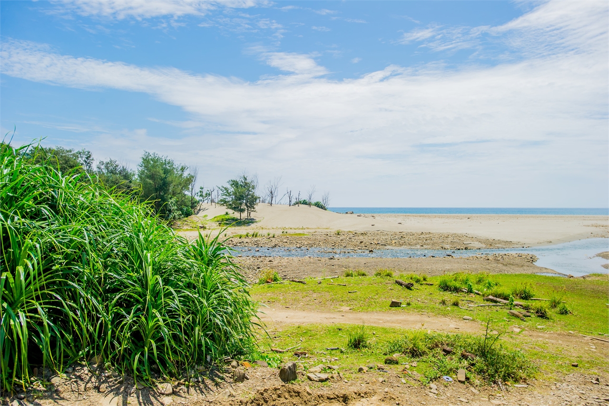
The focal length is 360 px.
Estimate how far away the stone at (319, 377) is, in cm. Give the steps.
Edge pixels: (307, 376), (328, 377)
Real size ≈ 29.2 cm
Size in pixels = √((328 - 307)² + (377 - 376)²) = 21 px
Depth = focal length × real size / size in pixels = 360 × 29.2 / 21 = 500.6 cm
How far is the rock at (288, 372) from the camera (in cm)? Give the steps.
Edge pixels: (288, 361), (288, 381)
Real size ≈ 26.0 cm
Size in pixels = 381 - 361 = 20 px
Depth = focal length × real size / size in pixels = 360 × 26.0 / 20 = 468.0 cm
